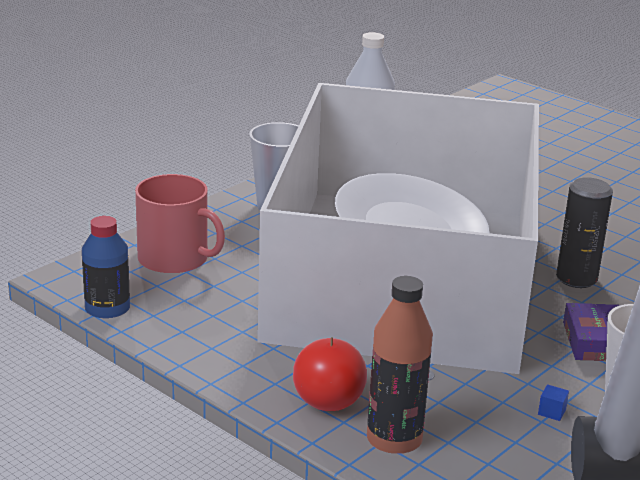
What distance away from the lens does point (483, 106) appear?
1663mm

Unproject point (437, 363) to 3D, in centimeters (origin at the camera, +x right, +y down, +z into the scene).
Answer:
(13.3, 14.0, 139.6)

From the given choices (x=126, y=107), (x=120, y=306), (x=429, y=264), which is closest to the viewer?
(x=429, y=264)

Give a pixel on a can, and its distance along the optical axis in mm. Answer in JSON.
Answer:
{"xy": [584, 232], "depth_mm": 1520}

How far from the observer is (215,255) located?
1.55 m

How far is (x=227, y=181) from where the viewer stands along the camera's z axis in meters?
3.32

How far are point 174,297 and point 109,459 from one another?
0.86 m

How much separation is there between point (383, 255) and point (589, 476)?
408 millimetres

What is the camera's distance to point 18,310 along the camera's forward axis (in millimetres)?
2703

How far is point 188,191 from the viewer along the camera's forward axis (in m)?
1.59

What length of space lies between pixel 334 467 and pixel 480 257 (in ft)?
0.92

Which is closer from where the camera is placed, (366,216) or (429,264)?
(429,264)

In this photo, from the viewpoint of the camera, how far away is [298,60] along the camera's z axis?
418.3cm

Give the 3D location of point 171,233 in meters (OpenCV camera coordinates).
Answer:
(-0.184, -0.008, 1.527)

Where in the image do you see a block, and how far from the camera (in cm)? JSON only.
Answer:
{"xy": [553, 402], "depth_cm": 130.3}

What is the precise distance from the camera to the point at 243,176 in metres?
3.35

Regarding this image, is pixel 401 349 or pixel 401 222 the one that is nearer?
pixel 401 349

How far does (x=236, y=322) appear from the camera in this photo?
145.7 cm

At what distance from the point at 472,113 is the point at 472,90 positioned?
1.653 ft
